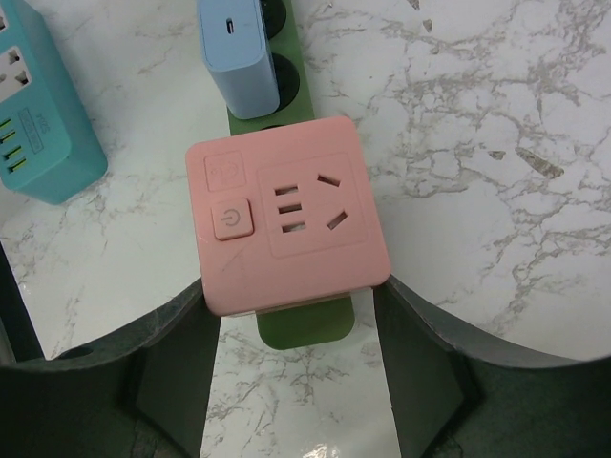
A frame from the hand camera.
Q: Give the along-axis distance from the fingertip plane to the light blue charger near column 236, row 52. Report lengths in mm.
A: 77mm
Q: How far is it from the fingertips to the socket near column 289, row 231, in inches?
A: 1.3in
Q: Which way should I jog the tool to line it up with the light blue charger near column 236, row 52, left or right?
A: Left
